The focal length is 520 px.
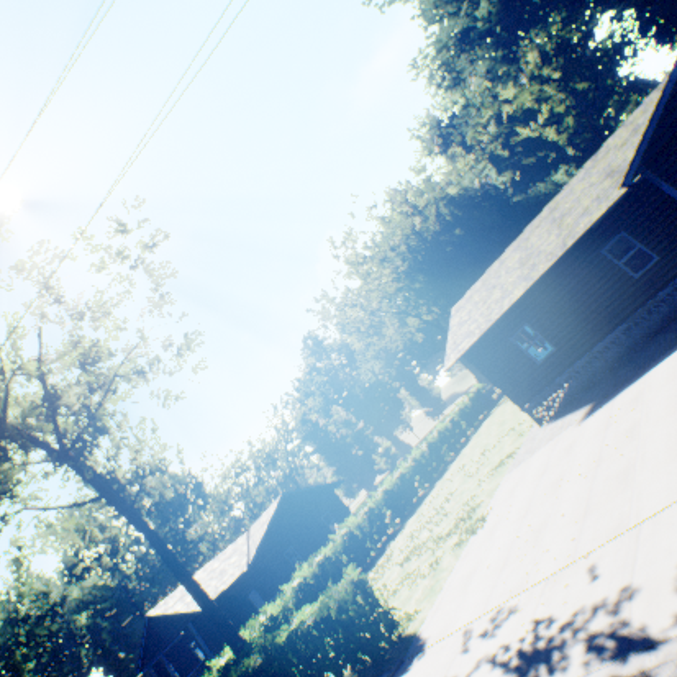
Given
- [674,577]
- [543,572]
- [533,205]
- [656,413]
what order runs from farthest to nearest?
[533,205] > [656,413] > [543,572] > [674,577]

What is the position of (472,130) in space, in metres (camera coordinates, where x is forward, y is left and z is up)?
(57.56, -14.17, 22.69)

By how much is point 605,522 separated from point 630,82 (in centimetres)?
7703

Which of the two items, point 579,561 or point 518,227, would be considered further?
point 518,227

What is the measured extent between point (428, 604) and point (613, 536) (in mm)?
7082

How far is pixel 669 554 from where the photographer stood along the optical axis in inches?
324

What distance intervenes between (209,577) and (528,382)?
25.0m

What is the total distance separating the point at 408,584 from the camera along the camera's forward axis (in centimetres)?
1934

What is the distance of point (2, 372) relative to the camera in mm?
19739

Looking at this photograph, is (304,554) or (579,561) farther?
(304,554)

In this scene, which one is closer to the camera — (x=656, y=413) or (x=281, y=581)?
(x=656, y=413)

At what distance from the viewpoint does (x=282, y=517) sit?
39401mm

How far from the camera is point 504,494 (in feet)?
63.6

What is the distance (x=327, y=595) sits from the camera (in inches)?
584

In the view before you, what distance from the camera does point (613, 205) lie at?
1981 cm

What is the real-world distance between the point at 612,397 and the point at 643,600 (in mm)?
12082

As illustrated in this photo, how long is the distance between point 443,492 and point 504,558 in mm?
17614

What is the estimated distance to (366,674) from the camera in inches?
578

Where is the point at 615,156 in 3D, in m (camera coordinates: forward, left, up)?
(22.48, -11.12, 7.51)

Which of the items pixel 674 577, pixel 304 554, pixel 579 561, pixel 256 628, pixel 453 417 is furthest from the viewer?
pixel 453 417

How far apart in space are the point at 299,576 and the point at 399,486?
38.1 ft

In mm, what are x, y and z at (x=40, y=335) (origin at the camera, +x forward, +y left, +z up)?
(21150, 12842, 160)

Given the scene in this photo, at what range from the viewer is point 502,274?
2590 centimetres
